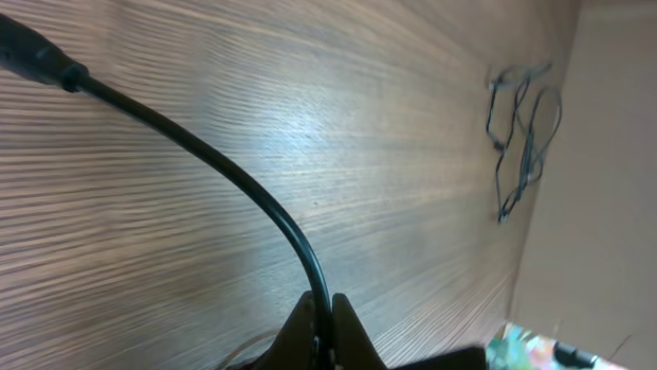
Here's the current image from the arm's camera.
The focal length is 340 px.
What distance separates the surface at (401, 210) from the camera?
30.2 cm
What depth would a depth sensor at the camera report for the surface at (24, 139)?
10.3 cm
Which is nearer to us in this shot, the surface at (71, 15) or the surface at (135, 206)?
the surface at (71, 15)
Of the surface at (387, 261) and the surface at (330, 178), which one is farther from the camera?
the surface at (387, 261)
